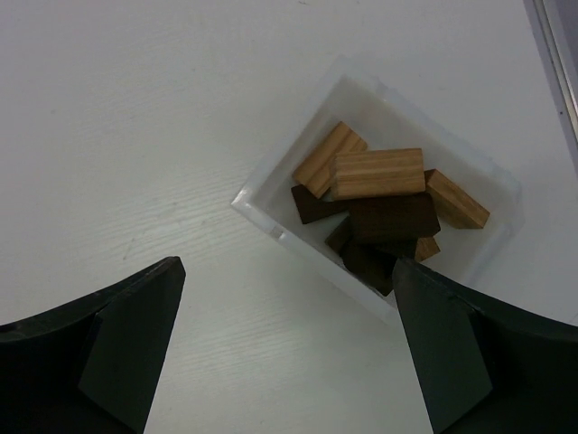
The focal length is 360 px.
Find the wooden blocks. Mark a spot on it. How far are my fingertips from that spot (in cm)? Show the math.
Where the fingertips would meet: pixel (285, 265), depth ~ 14.9 cm
Wooden blocks: pixel (379, 191), depth ~ 23.3 cm
Ahead = object depth - fingertip depth = 23.3 - 14.9 = 8.4 cm
Right of the fingertips ~ 6.2 cm
Down from the fingertips ~ -3.7 cm
Total distance = sqrt(ahead**2 + right**2 + down**2) = sqrt(8.4**2 + 6.2**2 + (-3.7)**2) = 11.1 cm
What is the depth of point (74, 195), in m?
0.303
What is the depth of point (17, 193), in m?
0.304
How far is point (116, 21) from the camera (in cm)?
30.3
